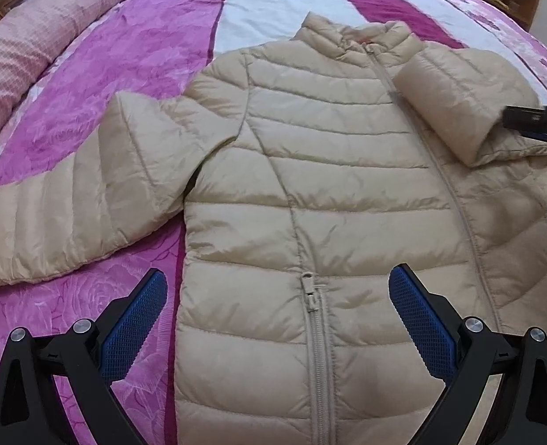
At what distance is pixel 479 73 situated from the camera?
0.185 meters

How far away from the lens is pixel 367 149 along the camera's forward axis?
21.8 cm

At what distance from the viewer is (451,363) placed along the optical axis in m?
0.057

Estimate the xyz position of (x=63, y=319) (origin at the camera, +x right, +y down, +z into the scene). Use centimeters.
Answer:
(-17.6, 8.7, 16.6)

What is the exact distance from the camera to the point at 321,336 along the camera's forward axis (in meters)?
0.148

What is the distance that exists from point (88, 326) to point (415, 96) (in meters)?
0.299

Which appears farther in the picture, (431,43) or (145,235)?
(431,43)

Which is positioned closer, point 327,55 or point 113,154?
point 113,154

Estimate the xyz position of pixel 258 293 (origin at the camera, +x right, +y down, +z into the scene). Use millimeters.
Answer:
(-9, 44, 162)

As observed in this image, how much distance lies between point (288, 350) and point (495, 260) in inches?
6.54

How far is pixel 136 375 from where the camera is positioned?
0.147 metres

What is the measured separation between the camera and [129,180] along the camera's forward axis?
0.616 ft

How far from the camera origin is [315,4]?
0.412 m

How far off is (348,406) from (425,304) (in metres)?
0.090

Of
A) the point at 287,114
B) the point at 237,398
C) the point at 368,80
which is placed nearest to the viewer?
the point at 237,398

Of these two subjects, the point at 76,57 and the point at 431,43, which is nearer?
the point at 431,43

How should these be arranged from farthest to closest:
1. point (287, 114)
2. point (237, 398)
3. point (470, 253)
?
point (287, 114)
point (470, 253)
point (237, 398)

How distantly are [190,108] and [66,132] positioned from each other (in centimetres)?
21.8

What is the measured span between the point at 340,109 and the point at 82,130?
32.5cm

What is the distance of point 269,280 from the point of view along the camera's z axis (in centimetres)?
16.7

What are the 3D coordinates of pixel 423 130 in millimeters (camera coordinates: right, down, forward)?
(150, -89, 227)

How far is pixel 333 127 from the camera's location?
234mm

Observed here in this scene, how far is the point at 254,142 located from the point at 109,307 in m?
0.177
